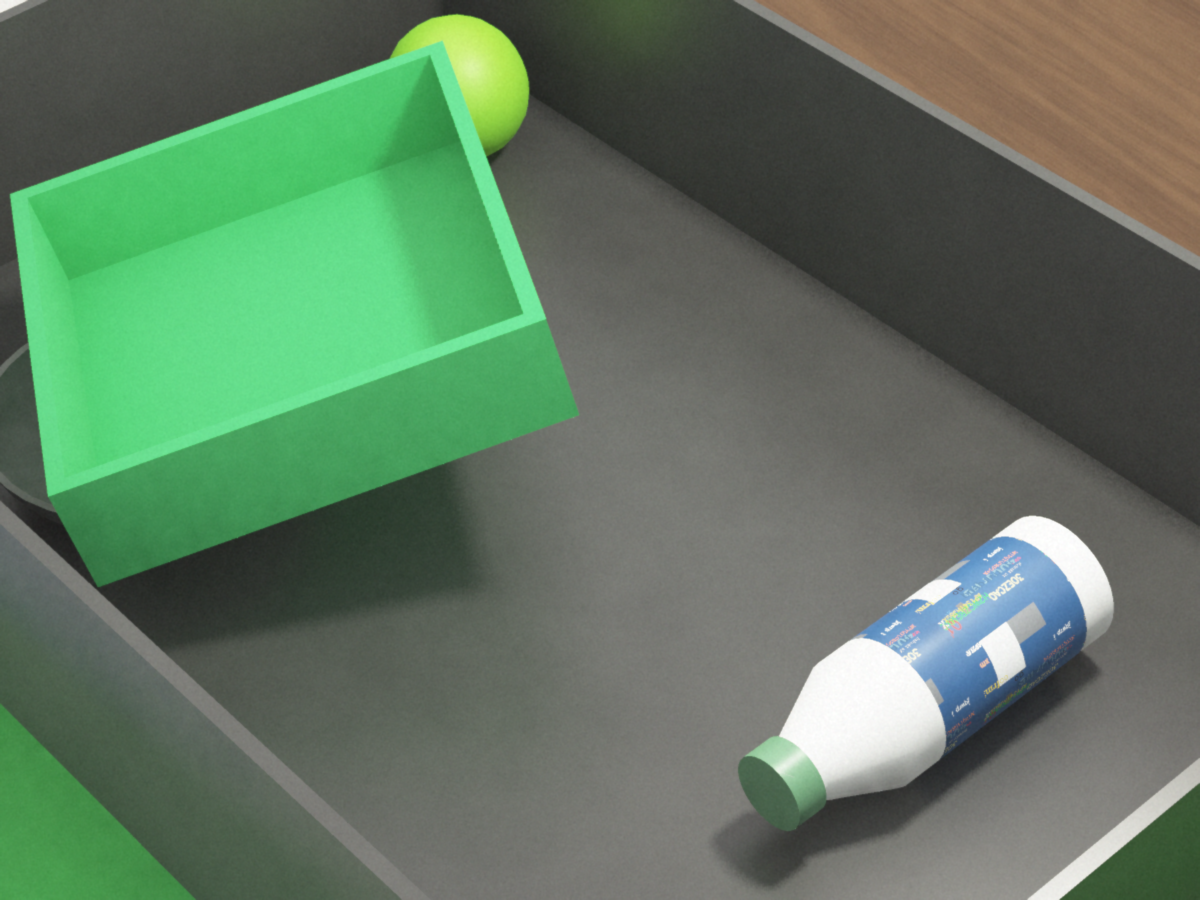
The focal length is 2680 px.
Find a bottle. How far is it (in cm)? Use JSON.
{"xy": [932, 672], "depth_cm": 92.6}
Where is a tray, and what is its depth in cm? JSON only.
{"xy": [274, 311], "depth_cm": 106.0}
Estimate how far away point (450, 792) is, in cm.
95.4
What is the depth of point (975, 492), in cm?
106.2
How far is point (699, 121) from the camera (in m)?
1.17
